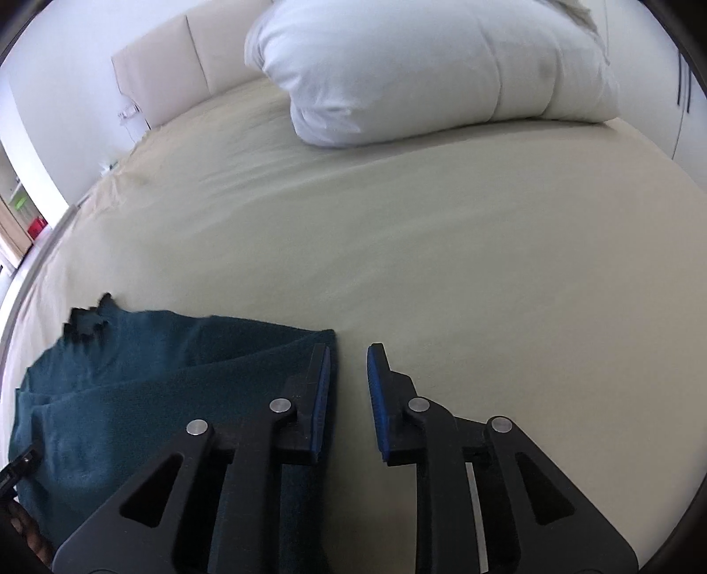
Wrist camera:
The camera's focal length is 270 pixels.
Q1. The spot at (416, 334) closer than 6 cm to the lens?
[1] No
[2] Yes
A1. 1

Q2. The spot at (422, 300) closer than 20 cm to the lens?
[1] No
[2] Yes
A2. 2

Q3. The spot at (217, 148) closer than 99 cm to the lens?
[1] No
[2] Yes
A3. 2

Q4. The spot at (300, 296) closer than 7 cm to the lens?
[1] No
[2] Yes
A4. 1

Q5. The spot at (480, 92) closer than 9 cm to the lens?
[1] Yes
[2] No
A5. 2

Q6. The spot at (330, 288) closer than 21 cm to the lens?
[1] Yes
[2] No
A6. 1

